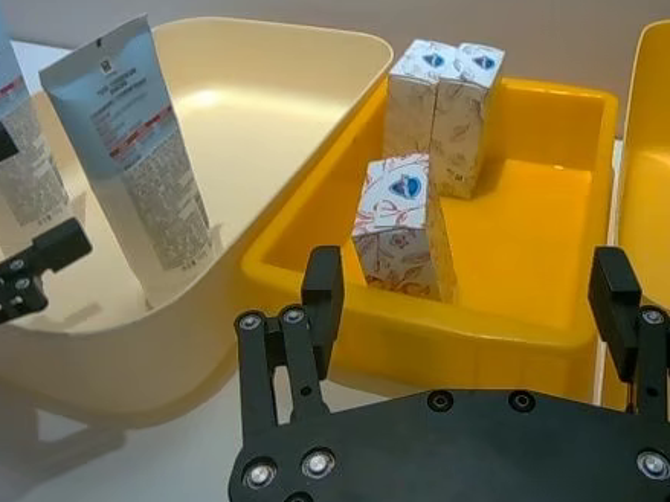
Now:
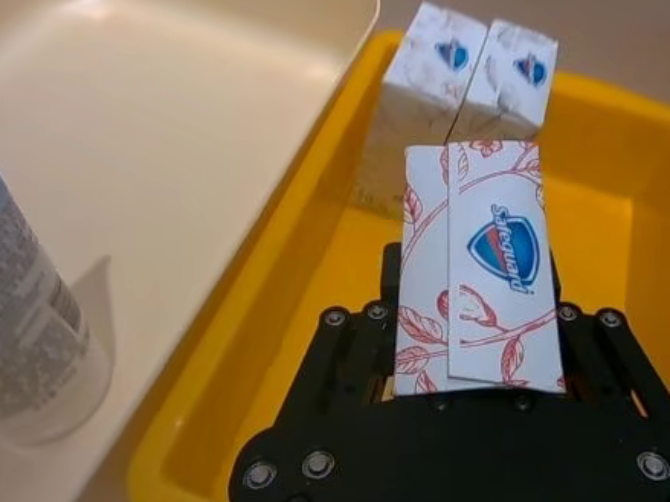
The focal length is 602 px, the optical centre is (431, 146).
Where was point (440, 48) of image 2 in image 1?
[425, 57]
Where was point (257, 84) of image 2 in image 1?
[317, 129]
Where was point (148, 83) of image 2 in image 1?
[244, 135]
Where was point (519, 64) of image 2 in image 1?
[476, 60]
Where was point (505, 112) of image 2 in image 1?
[466, 81]
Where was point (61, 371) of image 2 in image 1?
[199, 248]
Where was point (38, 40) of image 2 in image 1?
hidden
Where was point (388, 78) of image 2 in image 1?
[392, 74]
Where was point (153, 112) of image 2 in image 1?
[247, 149]
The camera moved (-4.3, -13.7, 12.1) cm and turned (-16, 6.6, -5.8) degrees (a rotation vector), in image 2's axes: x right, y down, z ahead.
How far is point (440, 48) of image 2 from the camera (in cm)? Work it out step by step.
In image 1: (425, 57)
Lens distortion: small
Without the rotation = (425, 57) rotated by (16, -6.6, 5.8) degrees = (370, -132)
Disparity in y = -132 − 48 = -180 px
Pixels from centre = -132 − 146 = -278 px
Depth = (focal length × move down − pixels from centre × move ahead) ÷ disparity = (602 × (-13.7) − (-278) × 12.1) ÷ (-180) = (-8247.4 − (-3363.8)) ÷ (-180) = -4883.6 ÷ (-180) = 27.1 cm
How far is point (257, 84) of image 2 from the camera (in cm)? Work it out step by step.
In image 1: (317, 129)
Lens distortion: small
Without the rotation = (317, 129) rotated by (16, -6.6, 5.8) degrees = (246, -65)
Disparity in y = -65 − 84 = -149 px
Pixels from centre = -65 − 146 = -211 px
Depth = (focal length × move down − pixels from centre × move ahead) ÷ disparity = (602 × (-13.7) − (-211) × 12.1) ÷ (-149) = (-8247.4 − (-2553.1)) ÷ (-149) = -5694.3 ÷ (-149) = 38.2 cm
